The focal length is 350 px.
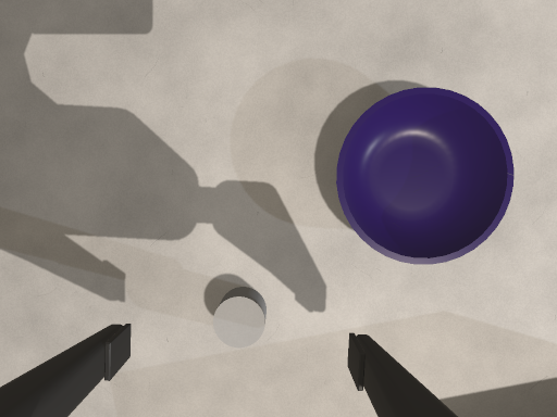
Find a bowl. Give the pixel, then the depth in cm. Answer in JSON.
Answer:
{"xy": [424, 176], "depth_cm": 17.5}

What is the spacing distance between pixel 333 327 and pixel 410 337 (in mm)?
41

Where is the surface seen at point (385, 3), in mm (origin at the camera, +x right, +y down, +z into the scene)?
(54, -103, 176)

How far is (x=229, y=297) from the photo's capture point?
0.548 feet

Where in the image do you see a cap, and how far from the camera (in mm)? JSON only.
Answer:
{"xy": [240, 317], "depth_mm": 164}

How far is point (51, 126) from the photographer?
0.587ft

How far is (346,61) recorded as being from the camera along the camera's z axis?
17.7cm

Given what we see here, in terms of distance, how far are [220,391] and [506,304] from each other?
15.6cm

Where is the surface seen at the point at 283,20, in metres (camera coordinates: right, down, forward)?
(0.002, -0.095, 0.176)

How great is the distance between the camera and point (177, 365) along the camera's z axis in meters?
0.18

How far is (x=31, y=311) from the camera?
18.3 centimetres

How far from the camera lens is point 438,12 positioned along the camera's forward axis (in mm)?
176

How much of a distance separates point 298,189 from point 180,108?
2.89 inches

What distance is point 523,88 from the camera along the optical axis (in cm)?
17.7

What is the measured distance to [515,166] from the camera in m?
0.18

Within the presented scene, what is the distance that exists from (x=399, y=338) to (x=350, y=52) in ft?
0.49
